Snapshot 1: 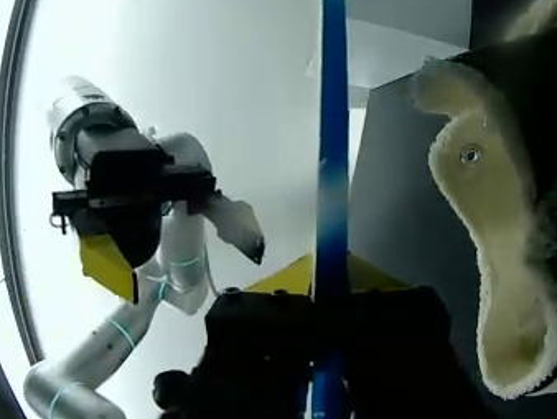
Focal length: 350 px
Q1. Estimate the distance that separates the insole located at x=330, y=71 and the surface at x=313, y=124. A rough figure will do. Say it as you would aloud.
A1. One hundred forty-nine centimetres

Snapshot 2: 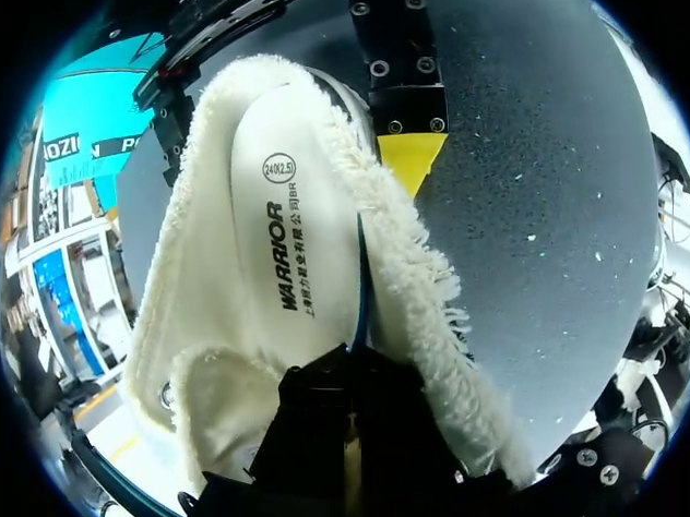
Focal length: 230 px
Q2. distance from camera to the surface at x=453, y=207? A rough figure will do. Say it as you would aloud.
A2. Eight centimetres

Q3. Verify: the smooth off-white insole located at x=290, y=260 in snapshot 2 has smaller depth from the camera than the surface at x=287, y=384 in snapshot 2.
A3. No

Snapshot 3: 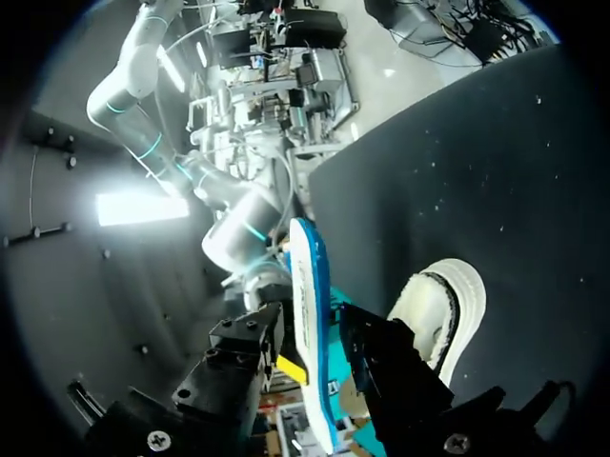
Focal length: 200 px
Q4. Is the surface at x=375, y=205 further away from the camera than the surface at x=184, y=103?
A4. No

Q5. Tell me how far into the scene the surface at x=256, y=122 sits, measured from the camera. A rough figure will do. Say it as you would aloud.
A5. Three hundred nineteen centimetres

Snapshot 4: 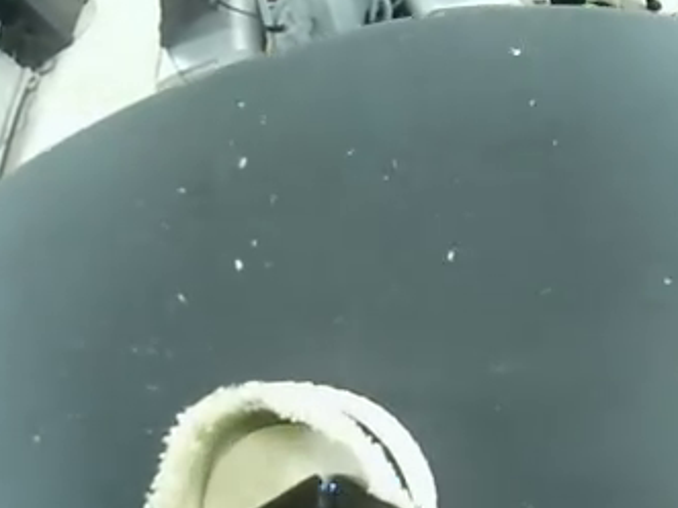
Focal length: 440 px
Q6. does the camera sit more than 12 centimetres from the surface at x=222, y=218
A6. Yes

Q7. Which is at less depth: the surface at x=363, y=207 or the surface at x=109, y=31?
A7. The surface at x=363, y=207

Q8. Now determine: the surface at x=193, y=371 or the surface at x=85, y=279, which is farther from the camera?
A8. The surface at x=85, y=279

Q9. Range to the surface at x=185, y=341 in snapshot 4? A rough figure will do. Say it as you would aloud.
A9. Fifteen centimetres

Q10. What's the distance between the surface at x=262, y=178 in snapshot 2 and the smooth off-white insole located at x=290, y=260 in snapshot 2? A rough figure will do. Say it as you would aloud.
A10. Three centimetres

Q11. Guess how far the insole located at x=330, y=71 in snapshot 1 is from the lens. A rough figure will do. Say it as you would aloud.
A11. Nine centimetres

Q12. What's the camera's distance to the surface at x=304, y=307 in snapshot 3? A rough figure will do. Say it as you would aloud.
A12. Twelve centimetres

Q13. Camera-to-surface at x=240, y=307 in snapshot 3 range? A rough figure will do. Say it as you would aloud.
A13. One hundred eighty-one centimetres

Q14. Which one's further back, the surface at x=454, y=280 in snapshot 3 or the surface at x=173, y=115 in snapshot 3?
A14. The surface at x=173, y=115 in snapshot 3

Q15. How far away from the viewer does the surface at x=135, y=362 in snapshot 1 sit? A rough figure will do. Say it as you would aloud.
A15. One hundred seventy-eight centimetres

